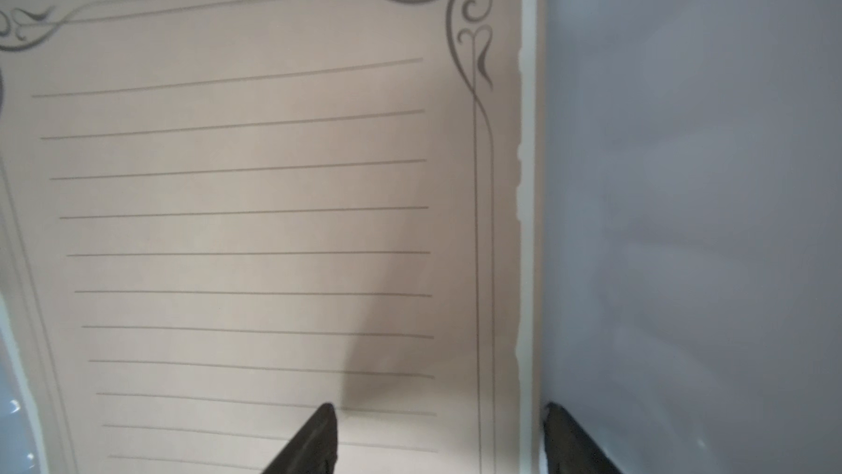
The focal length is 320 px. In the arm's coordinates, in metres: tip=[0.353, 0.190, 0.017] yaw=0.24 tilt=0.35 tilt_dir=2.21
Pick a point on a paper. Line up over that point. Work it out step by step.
Paper: pixel (260, 119)
Where the gripper would land: (441, 416)
Offset right in the image ≈ -0.052 m
Offset up in the image ≈ 0.081 m
Image right, in the arm's axes = (cos(yaw), sin(yaw)) = (cos(0.24), sin(0.24)) = (0.971, 0.238)
Image up, in the arm's axes = (-sin(yaw), cos(yaw)) = (-0.238, 0.971)
Move = offset right × image right + offset up × image up = -0.052 × (0.971, 0.238) + 0.081 × (-0.238, 0.971) = (-0.070, 0.066) m
New position = tip + move = (0.353, 0.190) + (-0.070, 0.066) = (0.283, 0.256) m
Length of the move = √((-0.070)² + 0.066²) = 0.096 m
Lined up to begin with (within 0.02 m)? 0.096 ≥ 0.02, so no
